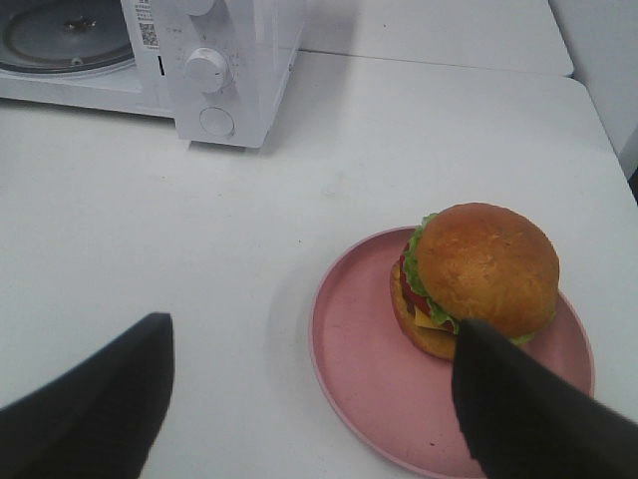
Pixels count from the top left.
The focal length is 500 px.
Report the depth value at the point at (587,218). Answer in a sentence.
=> From the lens, the point at (587,218) is about 49.6 cm away.
Where in the image do you see the burger, and how far from the camera (in centimetres)? If something is missing from the image, reply "N/A".
=> (478,280), 31.1 cm
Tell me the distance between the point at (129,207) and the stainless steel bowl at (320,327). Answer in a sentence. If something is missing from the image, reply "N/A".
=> N/A
Point to the round pink plate, then give the depth in centimetres. If something is missing from the image, reply "N/A".
=> (399,390), 36.0 cm
Where along the depth axis is the point at (601,243), counting from the camera? Answer in a sentence.
=> The range from the camera to the point at (601,243) is 47.3 cm.
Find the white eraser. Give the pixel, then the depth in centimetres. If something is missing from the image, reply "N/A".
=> N/A
